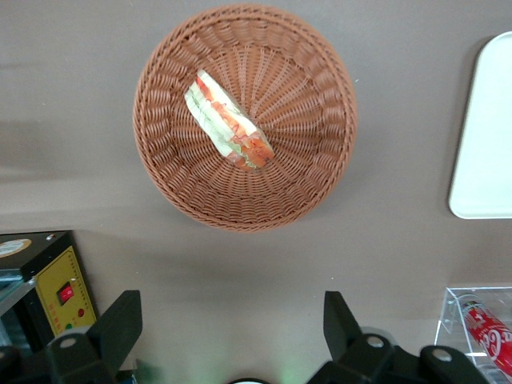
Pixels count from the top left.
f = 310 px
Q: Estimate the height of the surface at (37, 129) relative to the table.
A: 0 millimeters
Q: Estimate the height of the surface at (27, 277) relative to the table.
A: 116 millimeters
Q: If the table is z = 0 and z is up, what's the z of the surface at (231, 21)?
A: 45 millimeters
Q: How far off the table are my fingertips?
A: 330 millimeters
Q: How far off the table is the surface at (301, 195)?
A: 35 millimeters
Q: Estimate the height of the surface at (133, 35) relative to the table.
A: 0 millimeters
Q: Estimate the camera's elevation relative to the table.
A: 464 millimeters
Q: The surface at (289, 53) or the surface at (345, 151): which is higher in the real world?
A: the surface at (345, 151)
